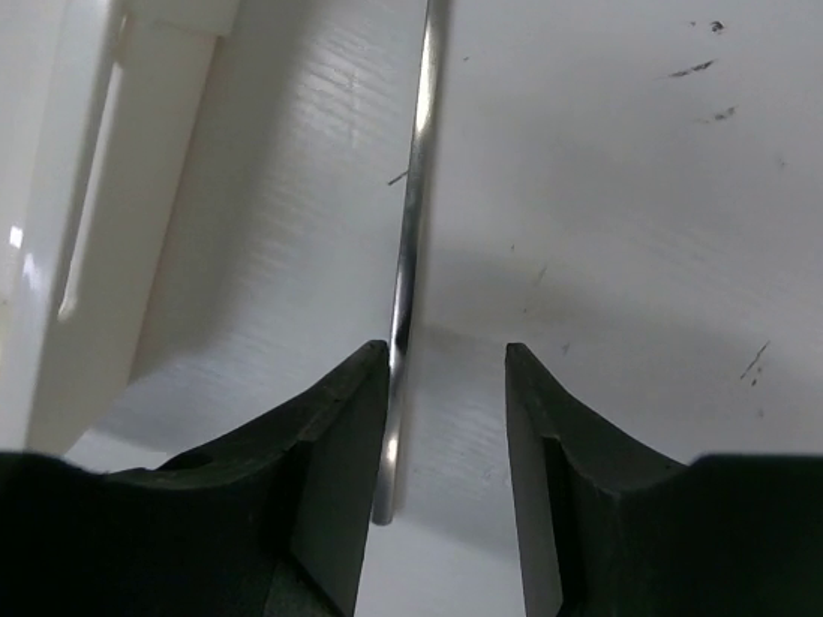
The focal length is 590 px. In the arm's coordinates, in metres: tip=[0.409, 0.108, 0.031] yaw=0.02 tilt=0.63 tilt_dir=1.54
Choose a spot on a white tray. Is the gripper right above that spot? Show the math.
White tray: at (170, 150)
Spot straight below the gripper: (444, 332)
Gap right in the image ≈ -0.063 m
Gap up in the image ≈ 0.051 m
Image right, in the arm's axes = (cos(yaw), sin(yaw)) = (cos(0.02), sin(0.02)) = (1.000, 0.020)
Image up, in the arm's axes = (-sin(yaw), cos(yaw)) = (-0.020, 1.000)
Move = gap right · image right + gap up · image up = -0.063 · (1.000, 0.020) + 0.051 · (-0.020, 1.000) = (-0.064, 0.050) m
Target = tip + move = (0.409, 0.108) + (-0.064, 0.050) = (0.345, 0.158) m
Distance to move = √((-0.064)² + 0.050²) = 0.081 m
Lined up (within 0.02 m)? 0.081 ≥ 0.02, so no
